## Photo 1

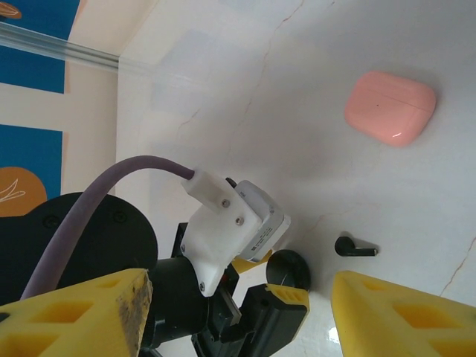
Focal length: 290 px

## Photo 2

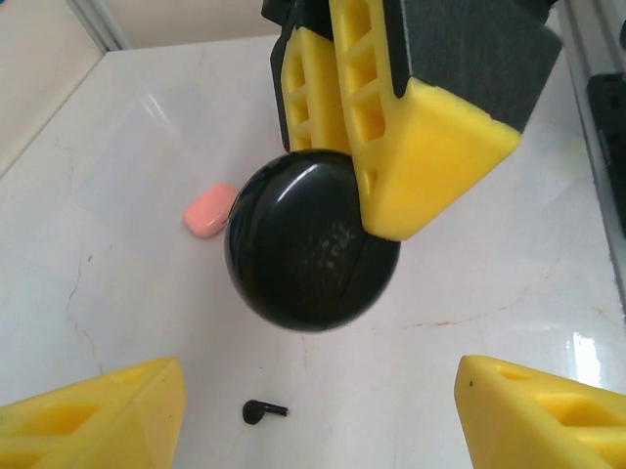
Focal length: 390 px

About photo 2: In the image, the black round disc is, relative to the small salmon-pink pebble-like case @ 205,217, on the right.
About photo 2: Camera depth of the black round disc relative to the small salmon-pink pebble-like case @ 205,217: closer.
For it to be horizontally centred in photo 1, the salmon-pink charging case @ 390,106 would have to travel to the left.
